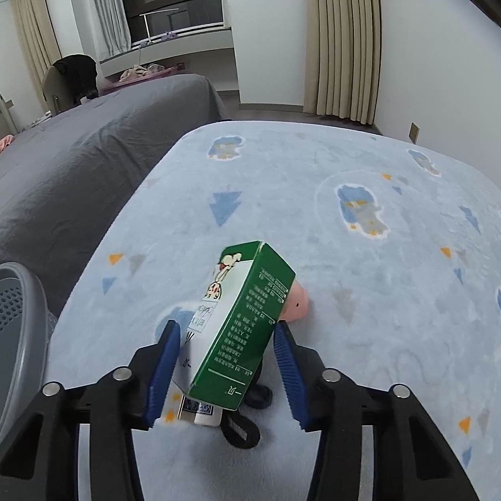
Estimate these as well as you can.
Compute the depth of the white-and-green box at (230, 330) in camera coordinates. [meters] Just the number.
0.100
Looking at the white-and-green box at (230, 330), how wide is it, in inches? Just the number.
1.4
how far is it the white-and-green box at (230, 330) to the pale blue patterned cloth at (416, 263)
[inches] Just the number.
7.6
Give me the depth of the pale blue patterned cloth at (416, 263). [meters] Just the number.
0.177
